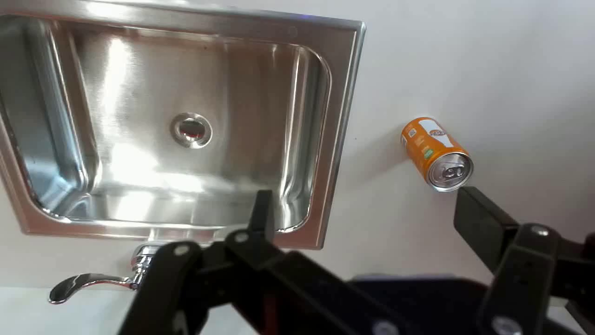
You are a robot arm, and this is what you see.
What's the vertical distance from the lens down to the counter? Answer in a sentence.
The camera is 43.1 centimeters above the counter.

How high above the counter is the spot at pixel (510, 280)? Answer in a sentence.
Relative to the counter, the height of the spot at pixel (510, 280) is 37.6 centimeters.

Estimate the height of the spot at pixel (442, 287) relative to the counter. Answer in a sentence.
Measured up from the counter, the spot at pixel (442, 287) is at 37.1 centimeters.

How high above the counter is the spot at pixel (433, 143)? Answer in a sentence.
The spot at pixel (433, 143) is 7.2 centimeters above the counter.

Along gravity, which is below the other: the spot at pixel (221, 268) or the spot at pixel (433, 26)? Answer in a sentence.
The one that's lower is the spot at pixel (433, 26).

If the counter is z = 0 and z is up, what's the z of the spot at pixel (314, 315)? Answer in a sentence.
Relative to the counter, the height of the spot at pixel (314, 315) is 38.2 centimeters.

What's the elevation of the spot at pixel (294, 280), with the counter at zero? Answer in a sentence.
The spot at pixel (294, 280) is 37.2 centimeters above the counter.

